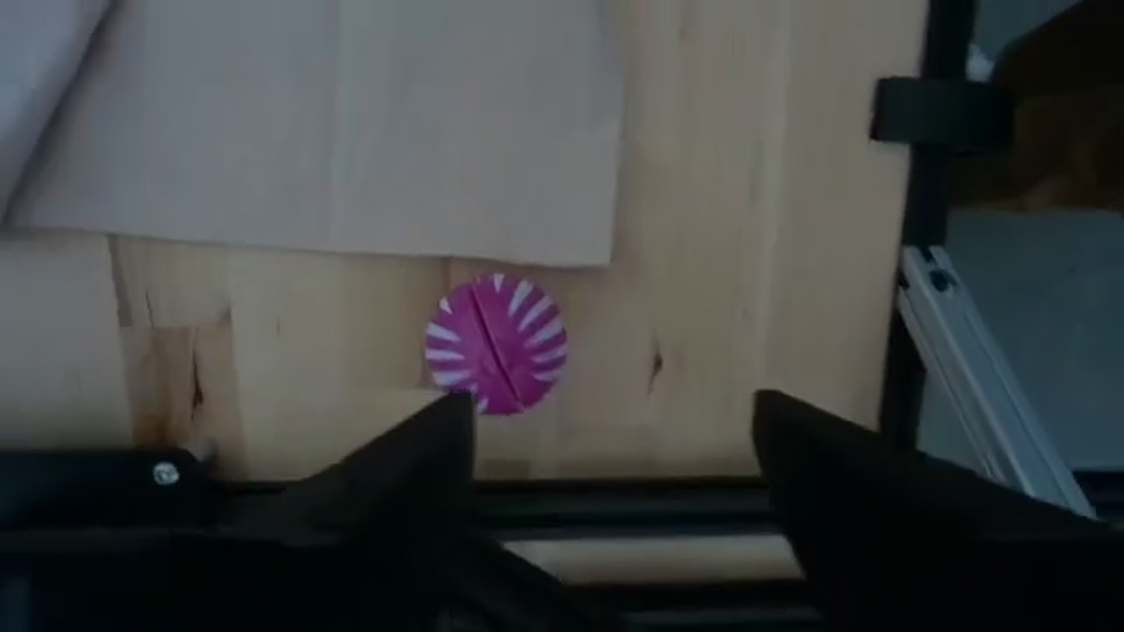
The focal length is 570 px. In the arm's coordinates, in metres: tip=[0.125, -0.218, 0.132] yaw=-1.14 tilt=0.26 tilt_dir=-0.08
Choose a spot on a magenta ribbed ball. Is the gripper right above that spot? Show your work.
Magenta ribbed ball: at (496, 343)
Where the gripper would land: (557, 338)
Offset right in the image ≈ -0.023 m
Offset up in the image ≈ 0.000 m
Image right, in the arm's axes = (cos(yaw), sin(yaw)) = (cos(-1.14), sin(-1.14)) = (0.418, -0.909)
Image up, in the arm's axes = (-sin(yaw), cos(yaw)) = (0.909, 0.418)
Move = offset right × image right + offset up × image up = -0.023 × (0.418, -0.909) + 0.000 × (0.909, 0.418) = (-0.010, 0.021) m
Target = tip + move = (0.125, -0.218) + (-0.010, 0.021) = (0.115, -0.197) m
Length of the move = √((-0.010)² + 0.021²) = 0.023 m
Lined up (within 0.02 m)? 0.023 ≥ 0.02, so no
